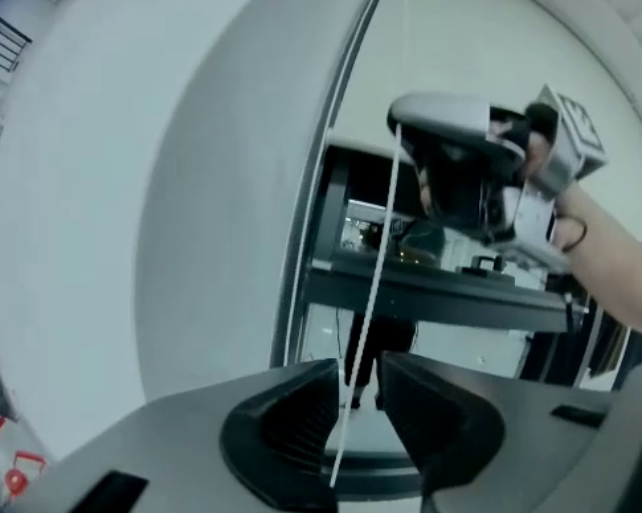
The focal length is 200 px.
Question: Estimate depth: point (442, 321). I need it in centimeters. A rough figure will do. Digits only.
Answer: 35

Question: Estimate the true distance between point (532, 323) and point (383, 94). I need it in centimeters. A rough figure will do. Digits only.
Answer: 64

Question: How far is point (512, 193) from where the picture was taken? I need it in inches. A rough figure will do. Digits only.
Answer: 4

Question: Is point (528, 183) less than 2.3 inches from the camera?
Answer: no

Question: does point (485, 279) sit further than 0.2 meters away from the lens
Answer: yes

